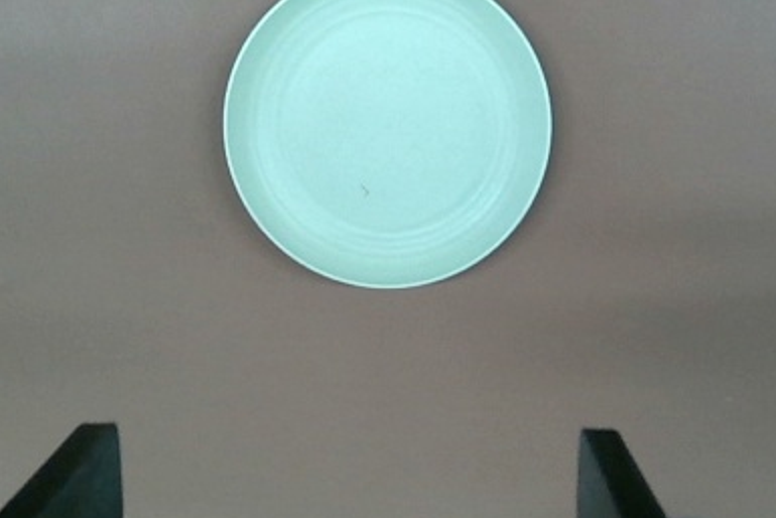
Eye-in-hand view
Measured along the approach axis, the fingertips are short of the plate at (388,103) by 394mm.
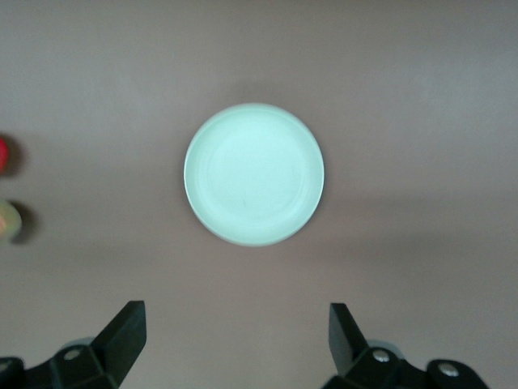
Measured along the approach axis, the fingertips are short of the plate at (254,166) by 360mm.
